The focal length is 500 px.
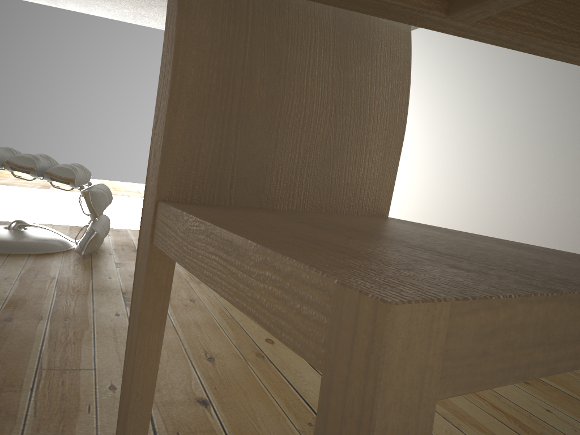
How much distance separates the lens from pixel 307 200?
26.1 inches

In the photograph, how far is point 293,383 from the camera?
3.83 ft

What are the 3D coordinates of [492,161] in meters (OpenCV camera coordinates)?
(1.99, -0.41, 4.93)

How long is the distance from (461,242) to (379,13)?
237mm

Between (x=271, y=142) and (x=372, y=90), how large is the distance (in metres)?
0.17

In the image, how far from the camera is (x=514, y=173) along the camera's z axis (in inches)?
184

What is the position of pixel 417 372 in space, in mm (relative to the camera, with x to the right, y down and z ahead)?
(57, 76, 225)

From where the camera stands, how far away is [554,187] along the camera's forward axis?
4247 mm

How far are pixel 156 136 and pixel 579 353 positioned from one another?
0.45 metres

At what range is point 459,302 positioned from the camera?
0.24m

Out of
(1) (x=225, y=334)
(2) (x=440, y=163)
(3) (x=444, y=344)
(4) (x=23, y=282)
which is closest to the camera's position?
(3) (x=444, y=344)

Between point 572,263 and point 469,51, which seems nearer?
point 572,263

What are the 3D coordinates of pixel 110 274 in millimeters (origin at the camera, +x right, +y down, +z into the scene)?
(-702, 284, 1966)

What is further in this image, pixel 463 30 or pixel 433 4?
pixel 463 30

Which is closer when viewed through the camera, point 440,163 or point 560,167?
point 560,167

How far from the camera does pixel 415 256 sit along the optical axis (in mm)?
363

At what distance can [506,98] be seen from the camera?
15.8 feet

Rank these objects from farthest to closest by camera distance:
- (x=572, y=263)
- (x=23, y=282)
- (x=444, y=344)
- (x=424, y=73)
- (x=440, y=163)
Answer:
(x=424, y=73), (x=440, y=163), (x=23, y=282), (x=572, y=263), (x=444, y=344)

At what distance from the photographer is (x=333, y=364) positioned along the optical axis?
0.24m

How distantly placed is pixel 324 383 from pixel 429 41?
20.9 ft

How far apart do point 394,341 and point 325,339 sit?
0.16 feet

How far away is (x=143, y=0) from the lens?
6.50 metres

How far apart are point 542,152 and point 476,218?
959mm
